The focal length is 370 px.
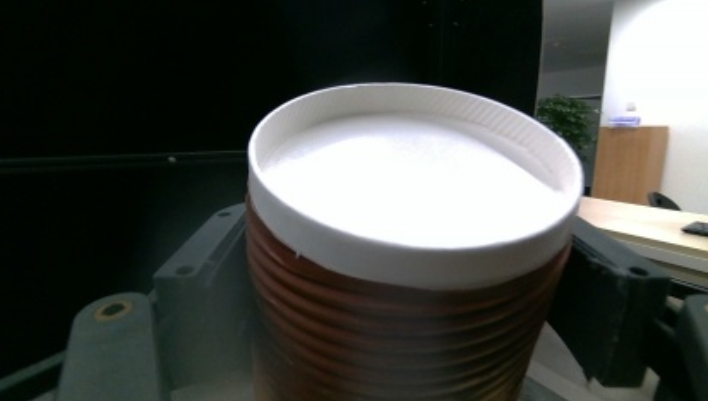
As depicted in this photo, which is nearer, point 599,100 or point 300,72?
point 300,72

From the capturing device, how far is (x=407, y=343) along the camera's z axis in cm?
6.1

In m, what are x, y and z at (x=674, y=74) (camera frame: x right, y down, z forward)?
(2.989, -1.176, 3.436)

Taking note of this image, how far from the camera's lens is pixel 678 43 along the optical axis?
340.1 cm

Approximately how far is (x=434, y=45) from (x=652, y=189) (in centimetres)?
317.2

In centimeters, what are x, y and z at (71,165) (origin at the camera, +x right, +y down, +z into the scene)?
(-82.7, -10.3, 108.5)

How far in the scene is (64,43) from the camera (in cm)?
102.1

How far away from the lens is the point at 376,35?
4.702ft

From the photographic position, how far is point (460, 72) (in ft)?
4.804

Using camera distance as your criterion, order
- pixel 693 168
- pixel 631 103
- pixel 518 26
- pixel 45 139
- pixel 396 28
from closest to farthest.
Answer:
pixel 45 139, pixel 518 26, pixel 396 28, pixel 693 168, pixel 631 103

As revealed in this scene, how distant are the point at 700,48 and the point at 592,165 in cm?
130.1

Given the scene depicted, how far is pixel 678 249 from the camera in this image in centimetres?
113.8

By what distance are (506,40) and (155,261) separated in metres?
1.429

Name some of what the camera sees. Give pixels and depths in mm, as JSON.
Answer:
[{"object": "cup", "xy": [405, 357], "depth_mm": 62}]

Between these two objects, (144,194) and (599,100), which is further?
(599,100)

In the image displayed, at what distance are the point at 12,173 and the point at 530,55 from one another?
5.250ft

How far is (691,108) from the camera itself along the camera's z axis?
3336mm

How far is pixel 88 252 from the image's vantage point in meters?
1.161
